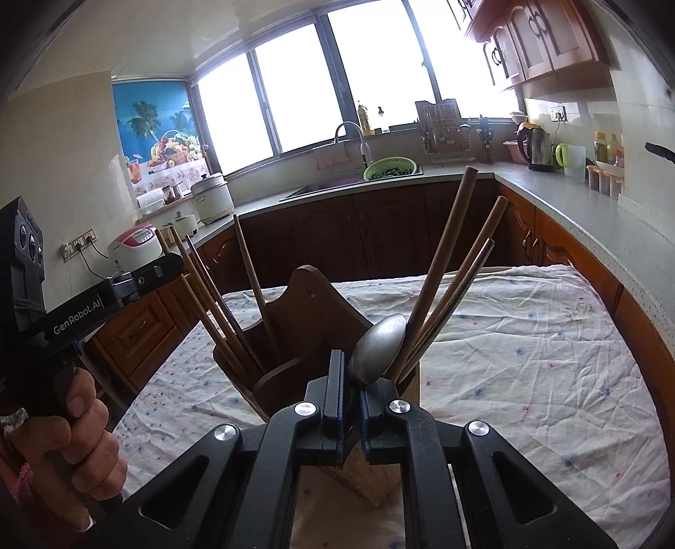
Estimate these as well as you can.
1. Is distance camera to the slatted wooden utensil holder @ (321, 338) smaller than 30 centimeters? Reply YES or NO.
YES
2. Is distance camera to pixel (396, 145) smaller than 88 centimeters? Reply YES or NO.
NO
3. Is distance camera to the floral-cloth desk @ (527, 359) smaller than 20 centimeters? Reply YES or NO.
NO
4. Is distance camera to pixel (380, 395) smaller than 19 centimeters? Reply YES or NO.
YES
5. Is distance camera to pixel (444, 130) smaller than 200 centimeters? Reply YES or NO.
YES
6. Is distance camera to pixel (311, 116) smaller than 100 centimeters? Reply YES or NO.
NO
